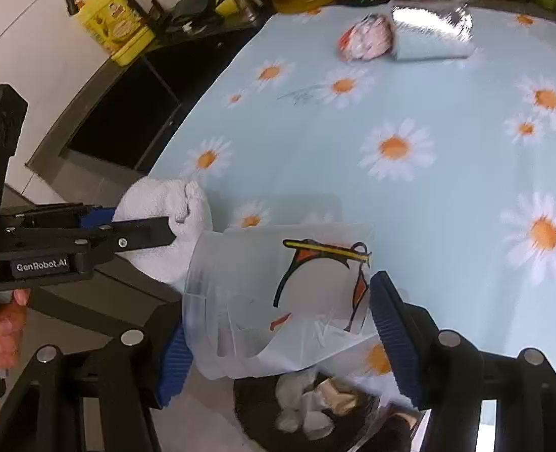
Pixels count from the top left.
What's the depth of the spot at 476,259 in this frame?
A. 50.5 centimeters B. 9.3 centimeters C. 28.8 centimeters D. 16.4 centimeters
D
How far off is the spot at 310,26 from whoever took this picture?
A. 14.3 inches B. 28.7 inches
A
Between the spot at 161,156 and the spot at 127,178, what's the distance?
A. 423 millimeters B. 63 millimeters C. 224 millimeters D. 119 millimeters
B
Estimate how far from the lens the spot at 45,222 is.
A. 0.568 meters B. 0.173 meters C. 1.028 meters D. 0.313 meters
B
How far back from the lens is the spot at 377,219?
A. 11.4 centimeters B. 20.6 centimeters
B
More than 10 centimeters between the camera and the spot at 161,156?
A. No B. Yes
B
